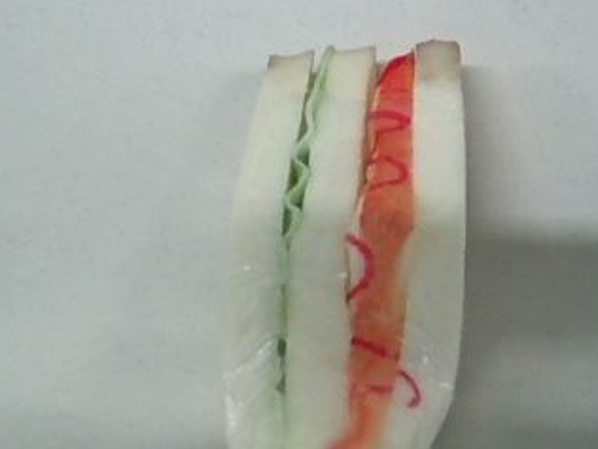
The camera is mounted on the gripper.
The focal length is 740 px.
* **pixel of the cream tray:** Not in view
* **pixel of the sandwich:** x=349, y=334
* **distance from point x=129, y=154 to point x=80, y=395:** 0.077 m
